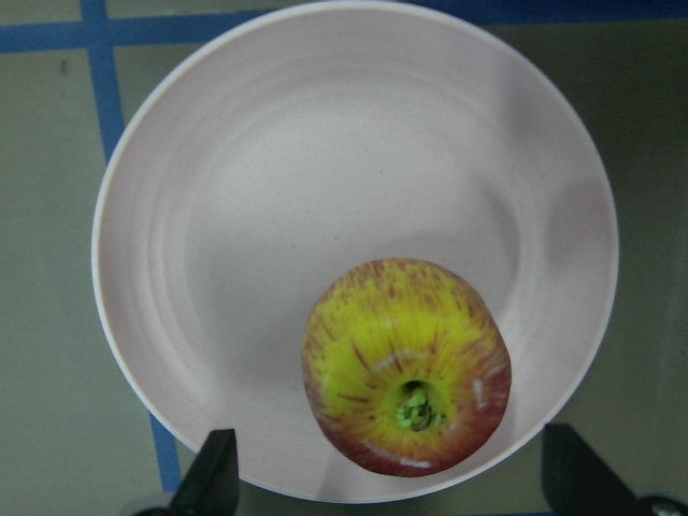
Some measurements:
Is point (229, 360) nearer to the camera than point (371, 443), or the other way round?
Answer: Point (371, 443).
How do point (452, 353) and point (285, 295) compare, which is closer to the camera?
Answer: Point (452, 353).
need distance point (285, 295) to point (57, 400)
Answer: Roughly 12.4 cm.
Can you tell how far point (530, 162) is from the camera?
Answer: Roughly 19.1 cm.
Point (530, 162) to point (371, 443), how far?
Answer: Roughly 11.9 cm.
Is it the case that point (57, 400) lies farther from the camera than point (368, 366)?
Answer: Yes.
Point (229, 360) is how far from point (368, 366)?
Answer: Roughly 9.5 cm.
